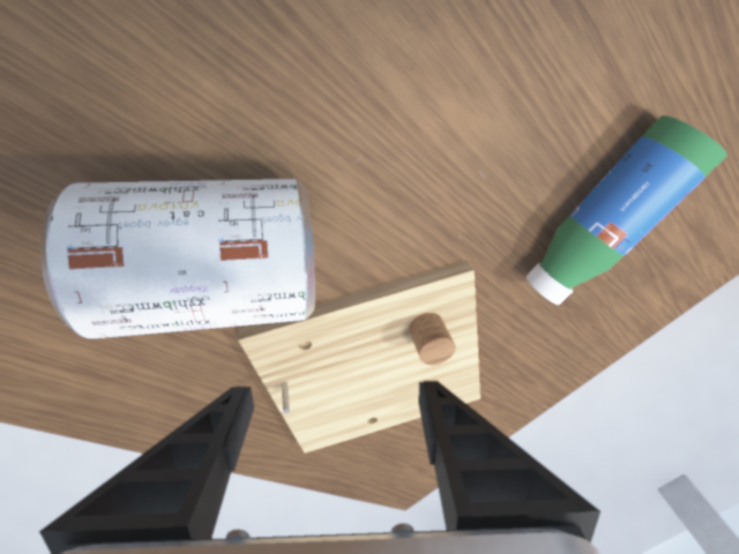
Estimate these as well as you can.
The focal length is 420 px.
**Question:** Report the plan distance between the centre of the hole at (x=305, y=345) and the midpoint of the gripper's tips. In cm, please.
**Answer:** Approx. 10.2 cm.

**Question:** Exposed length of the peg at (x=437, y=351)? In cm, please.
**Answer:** Approx. 2.7 cm.

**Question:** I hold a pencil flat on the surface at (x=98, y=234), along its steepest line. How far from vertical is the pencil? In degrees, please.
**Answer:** Approx. 41 degrees.

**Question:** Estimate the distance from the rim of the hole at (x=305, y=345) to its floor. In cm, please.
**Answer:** Approx. 0.4 cm.

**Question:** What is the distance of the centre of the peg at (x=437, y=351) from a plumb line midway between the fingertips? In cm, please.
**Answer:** Approx. 13.0 cm.

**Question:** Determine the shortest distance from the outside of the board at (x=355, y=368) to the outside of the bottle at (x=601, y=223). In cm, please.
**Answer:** Approx. 3.8 cm.

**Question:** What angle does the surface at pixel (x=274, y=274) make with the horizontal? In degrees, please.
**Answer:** Approx. 17 degrees.

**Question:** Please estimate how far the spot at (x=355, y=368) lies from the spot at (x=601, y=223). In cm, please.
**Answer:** Approx. 20.0 cm.

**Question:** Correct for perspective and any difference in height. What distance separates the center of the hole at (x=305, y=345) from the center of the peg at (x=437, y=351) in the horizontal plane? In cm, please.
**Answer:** Approx. 9.1 cm.

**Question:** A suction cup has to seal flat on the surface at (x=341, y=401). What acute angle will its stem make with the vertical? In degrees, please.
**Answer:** Approx. 0 degrees.

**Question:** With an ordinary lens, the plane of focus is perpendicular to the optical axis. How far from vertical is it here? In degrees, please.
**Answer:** Approx. 51 degrees.

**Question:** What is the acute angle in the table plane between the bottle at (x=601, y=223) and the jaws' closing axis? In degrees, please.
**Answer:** Approx. 56 degrees.

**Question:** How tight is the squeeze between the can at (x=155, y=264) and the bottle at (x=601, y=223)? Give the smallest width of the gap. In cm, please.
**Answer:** Approx. 15.9 cm.

